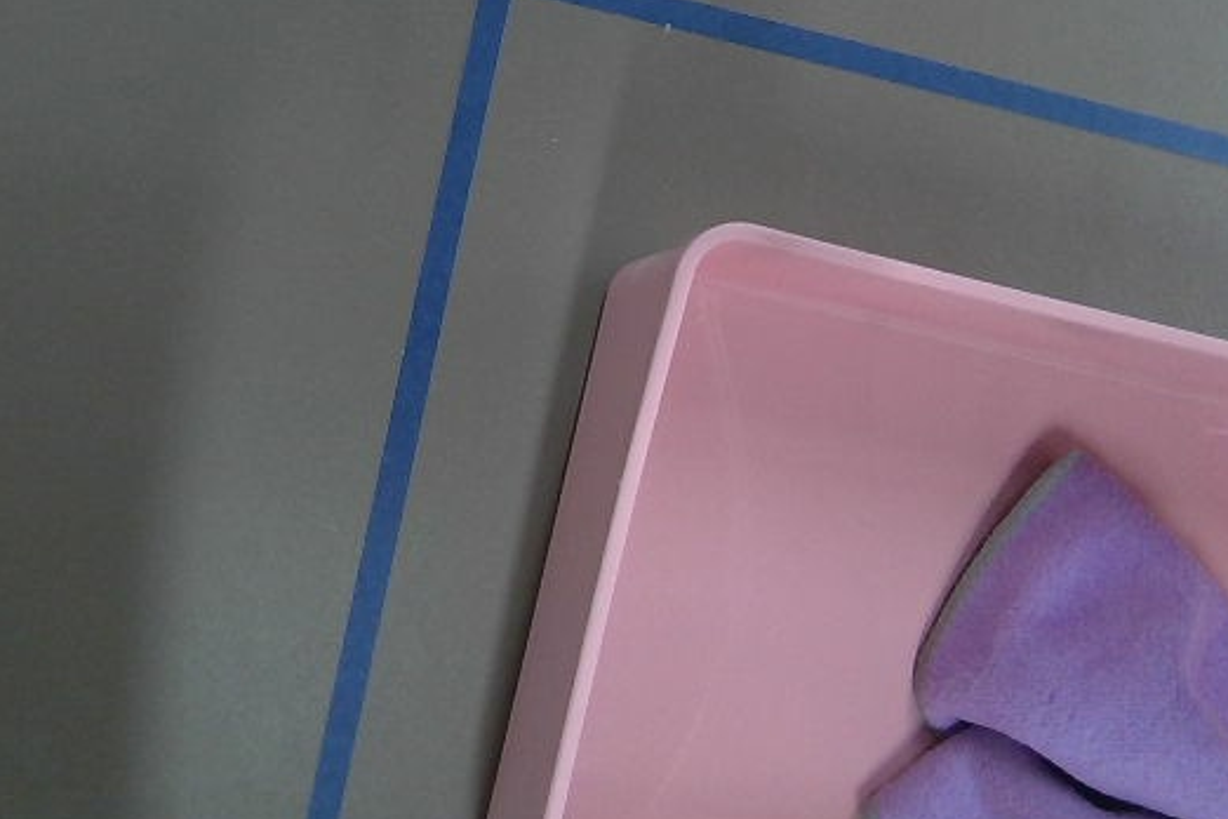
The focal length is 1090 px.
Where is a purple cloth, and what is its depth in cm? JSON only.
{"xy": [1085, 638], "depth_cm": 34.7}
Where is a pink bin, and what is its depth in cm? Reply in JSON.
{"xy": [815, 417], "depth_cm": 36.2}
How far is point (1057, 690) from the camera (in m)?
0.344
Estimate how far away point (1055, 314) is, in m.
0.268
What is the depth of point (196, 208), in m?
0.334
